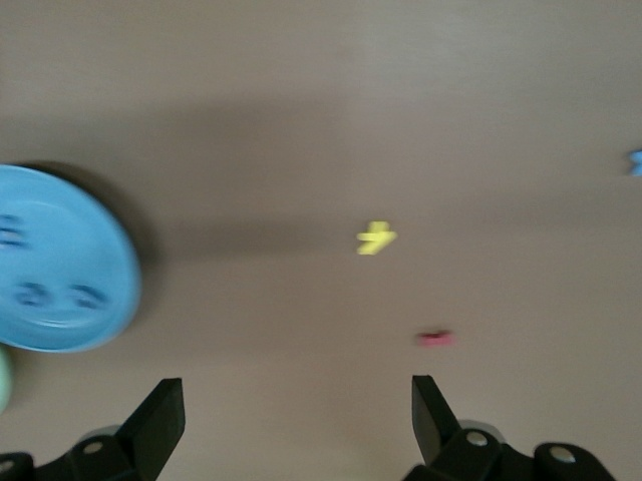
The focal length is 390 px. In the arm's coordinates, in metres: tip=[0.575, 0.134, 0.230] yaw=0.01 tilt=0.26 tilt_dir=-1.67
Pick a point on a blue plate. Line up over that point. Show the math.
Blue plate: at (70, 271)
Where the gripper would land: (316, 216)
Gap right in the image ≈ -0.254 m
Gap up in the image ≈ -0.055 m
Image right, in the arm's axes = (cos(yaw), sin(yaw)) = (cos(0.01), sin(0.01)) = (1.000, 0.010)
Image up, in the arm's axes = (-sin(yaw), cos(yaw)) = (-0.010, 1.000)
Move = gap right * image right + gap up * image up = -0.254 * (1.000, 0.010) + (-0.055) * (-0.010, 1.000) = (-0.253, -0.058) m
Target = tip + move = (0.575, 0.134) + (-0.253, -0.058) = (0.322, 0.076) m
Distance to move = sqrt((-0.253)^2 + (-0.058)^2) = 0.260 m
Lined up before the move (within 0.02 m)? 0.260 >= 0.02, so no
